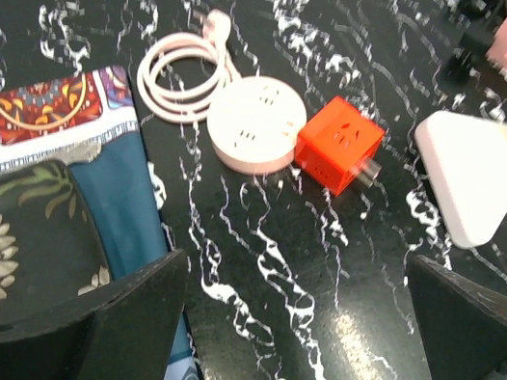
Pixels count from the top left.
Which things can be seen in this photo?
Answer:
There is a red cube with a metal end, a round white object with a coiled cable, a white rounded block, some blue fabric and a dark leaf-patterned item.
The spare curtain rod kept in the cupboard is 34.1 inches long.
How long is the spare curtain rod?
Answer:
34.1 inches
How much distance lies between the red cube plug near (338, 155) and the round white socket near (256, 126), point to point?
Answer:
9.4 centimeters
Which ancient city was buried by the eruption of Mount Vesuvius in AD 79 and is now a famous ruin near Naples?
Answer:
The city was Pompeii.
Determine whether the red cube plug near (338, 155) is narrower than 10 centimeters.
Answer:
yep
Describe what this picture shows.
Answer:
Two dark gripper fingers reach over a black, white-veined surface with a red cube, a round white object and its coiled cable, a white block and patterned items on the left.
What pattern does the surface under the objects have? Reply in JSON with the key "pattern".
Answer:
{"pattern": "marble-like veins"}
